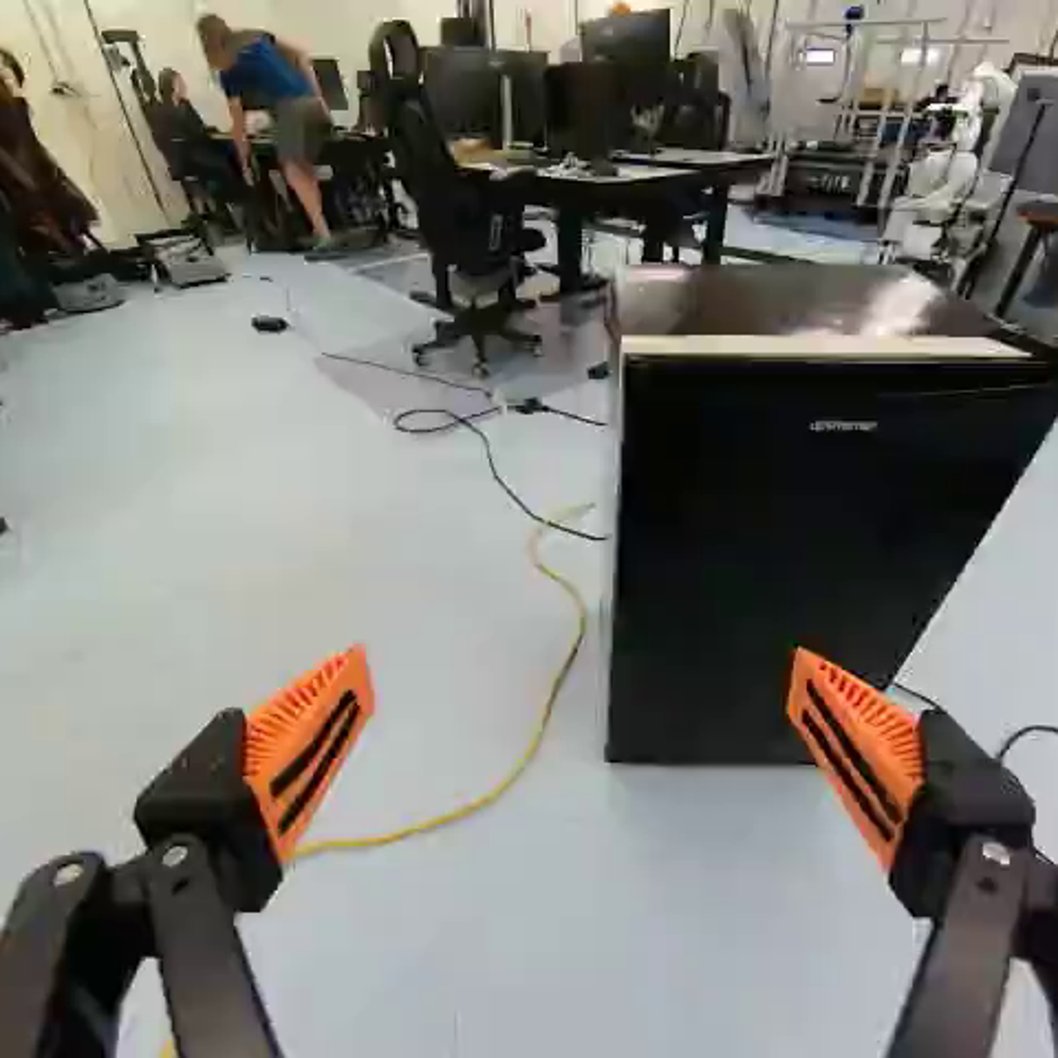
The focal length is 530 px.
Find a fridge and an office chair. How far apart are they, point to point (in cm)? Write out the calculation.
Fridge: at (812, 563), depth ≈ 67.7 cm
Office chair: at (459, 210), depth ≈ 194.4 cm
Difference across the image ≈ 150.3 cm
Depth difference = 194.4 - 67.7 = 126.7 cm
Straight-line distance = sqrt(difference across the image^2 + depth difference^2) = sqrt(150.3^2 + 126.7^2) = 196.6 cm
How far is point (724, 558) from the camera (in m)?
0.675
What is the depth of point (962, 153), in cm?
223.0
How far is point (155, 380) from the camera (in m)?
2.450
